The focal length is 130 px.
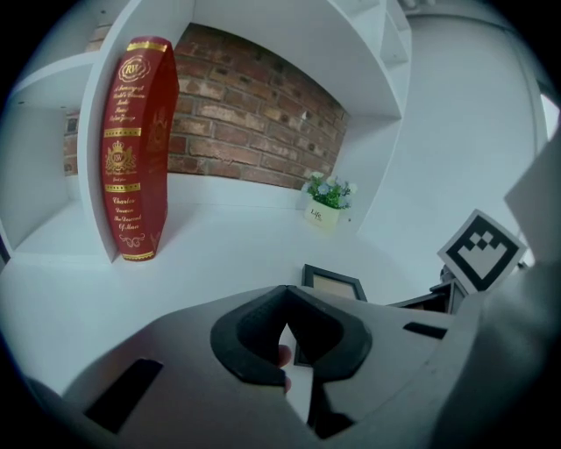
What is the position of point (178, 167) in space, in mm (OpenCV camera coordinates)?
(-312, -168, 318)

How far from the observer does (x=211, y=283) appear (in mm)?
149

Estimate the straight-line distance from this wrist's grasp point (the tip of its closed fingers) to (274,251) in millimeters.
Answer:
143

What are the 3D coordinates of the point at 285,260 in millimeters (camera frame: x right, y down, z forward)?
(5, 69, 235)

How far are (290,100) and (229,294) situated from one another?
0.597 meters

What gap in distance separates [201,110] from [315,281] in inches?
20.06

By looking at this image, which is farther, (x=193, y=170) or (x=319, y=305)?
(x=193, y=170)

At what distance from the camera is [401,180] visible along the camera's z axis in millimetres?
365

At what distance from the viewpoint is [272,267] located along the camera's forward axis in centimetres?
21.1

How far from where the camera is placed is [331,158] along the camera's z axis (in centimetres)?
63.4

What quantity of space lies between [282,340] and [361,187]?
0.564m

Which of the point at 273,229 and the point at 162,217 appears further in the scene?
the point at 273,229

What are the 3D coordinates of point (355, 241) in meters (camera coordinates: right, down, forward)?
(0.250, 0.063, 0.419)

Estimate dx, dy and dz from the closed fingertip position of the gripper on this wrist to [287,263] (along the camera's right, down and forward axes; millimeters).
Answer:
(0, 18, 120)

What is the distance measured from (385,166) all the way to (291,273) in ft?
1.683

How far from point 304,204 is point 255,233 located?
32.6 centimetres

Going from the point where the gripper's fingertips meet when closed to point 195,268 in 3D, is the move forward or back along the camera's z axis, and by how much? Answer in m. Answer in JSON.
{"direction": "forward", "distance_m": 0.049}

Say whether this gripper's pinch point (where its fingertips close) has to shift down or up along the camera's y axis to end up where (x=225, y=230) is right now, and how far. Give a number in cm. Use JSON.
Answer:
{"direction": "up", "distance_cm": 3.9}

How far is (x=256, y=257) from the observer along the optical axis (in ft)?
0.724

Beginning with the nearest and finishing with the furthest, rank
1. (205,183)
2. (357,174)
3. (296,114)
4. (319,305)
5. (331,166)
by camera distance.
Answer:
(319,305)
(205,183)
(296,114)
(357,174)
(331,166)

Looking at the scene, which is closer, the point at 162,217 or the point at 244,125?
the point at 162,217

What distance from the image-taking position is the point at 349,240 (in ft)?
1.345

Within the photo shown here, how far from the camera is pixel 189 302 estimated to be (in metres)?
0.116

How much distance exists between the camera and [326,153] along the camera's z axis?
602mm

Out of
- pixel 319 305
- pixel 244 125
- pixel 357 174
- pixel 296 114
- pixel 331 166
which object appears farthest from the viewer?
pixel 331 166

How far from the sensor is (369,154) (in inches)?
17.50

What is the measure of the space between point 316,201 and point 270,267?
12.40 inches
